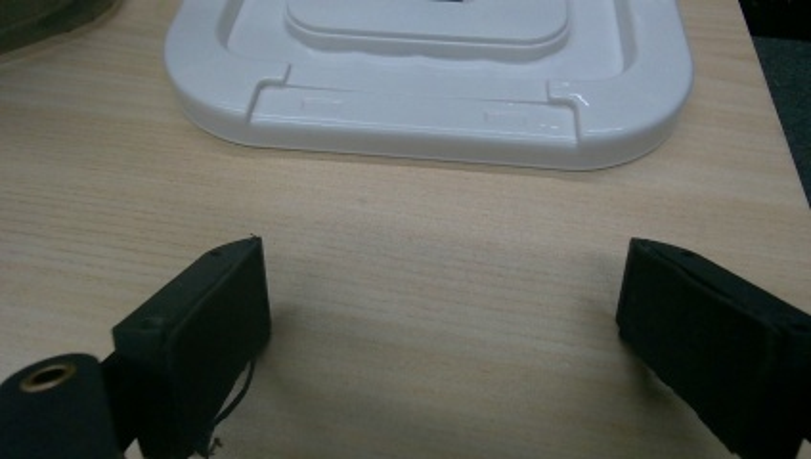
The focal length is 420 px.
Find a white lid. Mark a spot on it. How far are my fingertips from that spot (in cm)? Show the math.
Where the fingertips would meet: pixel (437, 253), depth ≈ 11.2 cm
White lid: pixel (538, 83), depth ≈ 13.1 cm
Forward = object depth - fingertip depth = 13.1 - 11.2 = 1.9 cm
Right of the fingertips ≈ 3.3 cm
Down from the fingertips ≈ -5.3 cm
Distance = √(forward² + right² + down²) = √(1.9² + 3.3² + (-5.3)²) = 6.5 cm
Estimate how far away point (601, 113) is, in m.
0.118
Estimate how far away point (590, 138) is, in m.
0.116
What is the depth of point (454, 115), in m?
0.121
